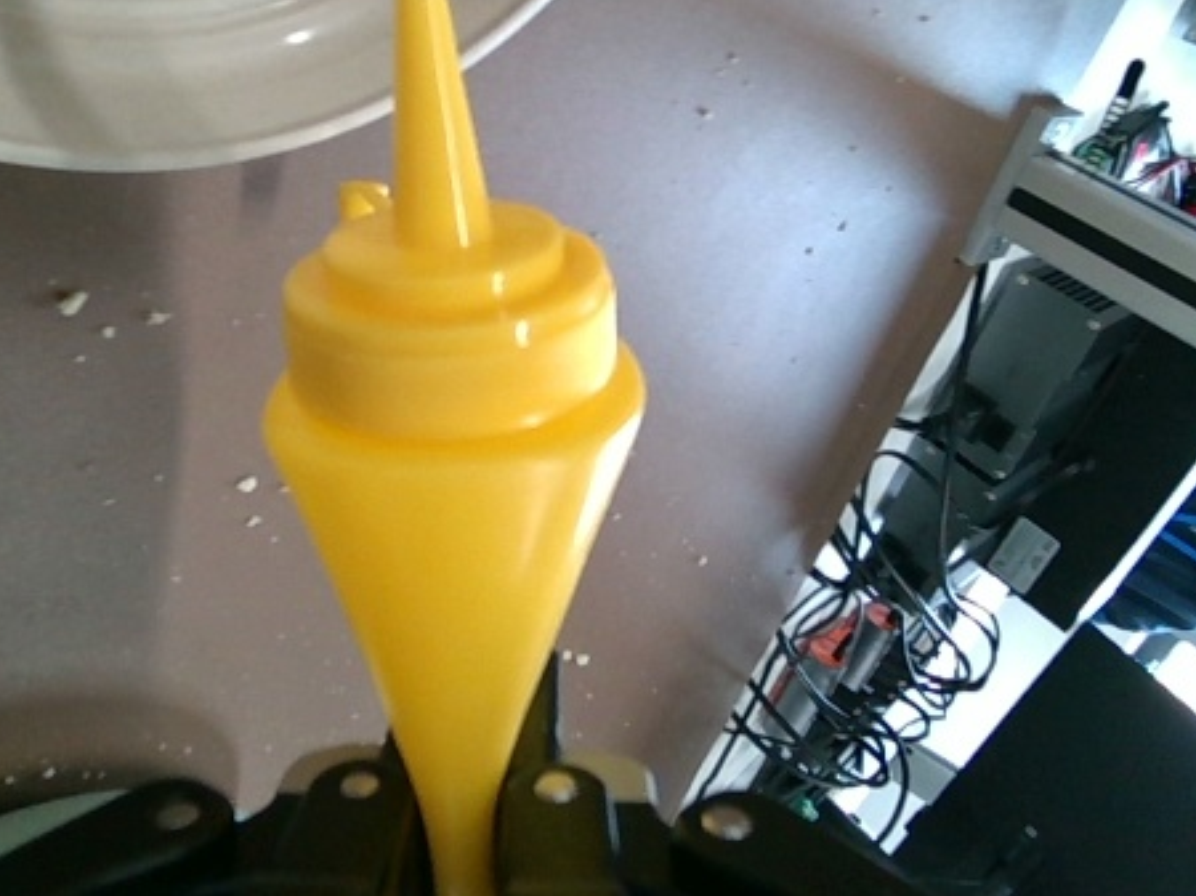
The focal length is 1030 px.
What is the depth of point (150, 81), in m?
0.165
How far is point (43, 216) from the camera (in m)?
0.185
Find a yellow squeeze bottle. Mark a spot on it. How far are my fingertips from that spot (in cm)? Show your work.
Where the fingertips would meet: pixel (491, 711), depth ≈ 16.4 cm
Yellow squeeze bottle: pixel (455, 405), depth ≈ 10.5 cm
Ahead = object depth − fingertip depth = 10.5 − 16.4 = -5.9 cm
Right of the fingertips ≈ 0.0 cm
Down from the fingertips ≈ -5.3 cm
Distance = √(ahead² + right² + down²) = √((-5.9)² + 0.0² + (-5.3)²) = 7.9 cm
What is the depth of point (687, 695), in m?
0.611
